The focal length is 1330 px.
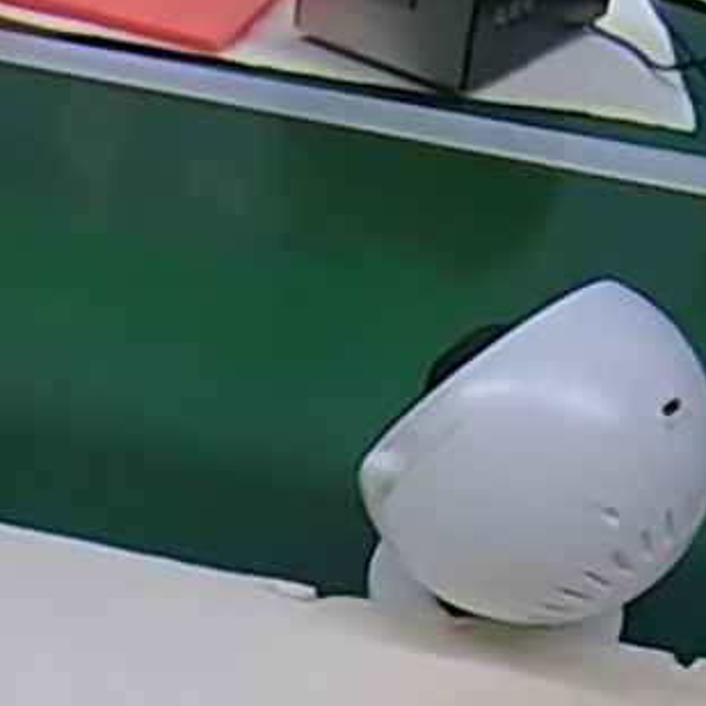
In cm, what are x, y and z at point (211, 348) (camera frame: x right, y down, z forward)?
(-14.4, -0.4, 135.5)

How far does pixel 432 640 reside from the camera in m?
0.43

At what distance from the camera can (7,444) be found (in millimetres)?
1309

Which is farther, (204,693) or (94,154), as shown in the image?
(94,154)

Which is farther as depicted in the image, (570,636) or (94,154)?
(94,154)

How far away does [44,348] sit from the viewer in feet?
4.23

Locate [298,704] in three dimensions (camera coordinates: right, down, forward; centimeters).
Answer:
(-1.7, 10.7, 39.7)

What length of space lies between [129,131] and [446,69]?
1.660 feet

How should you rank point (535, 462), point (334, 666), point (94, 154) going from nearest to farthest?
1. point (535, 462)
2. point (334, 666)
3. point (94, 154)

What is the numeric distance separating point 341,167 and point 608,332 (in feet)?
3.04

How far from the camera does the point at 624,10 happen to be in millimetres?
915

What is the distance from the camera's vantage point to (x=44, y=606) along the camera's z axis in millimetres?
411

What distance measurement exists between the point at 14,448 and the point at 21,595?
93.1 cm

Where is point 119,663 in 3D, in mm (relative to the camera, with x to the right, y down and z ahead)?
(-72, 95, 400)

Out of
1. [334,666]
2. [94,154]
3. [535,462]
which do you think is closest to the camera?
[535,462]

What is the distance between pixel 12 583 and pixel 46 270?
0.88 meters

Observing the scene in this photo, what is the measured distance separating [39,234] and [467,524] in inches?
37.19

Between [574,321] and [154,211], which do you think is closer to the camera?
[574,321]

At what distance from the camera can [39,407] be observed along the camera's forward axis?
51.54 inches

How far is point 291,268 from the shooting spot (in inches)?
52.37

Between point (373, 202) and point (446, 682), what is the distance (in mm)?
935

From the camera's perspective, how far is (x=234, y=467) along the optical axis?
140.7 centimetres

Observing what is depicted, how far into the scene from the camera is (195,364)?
4.460 ft
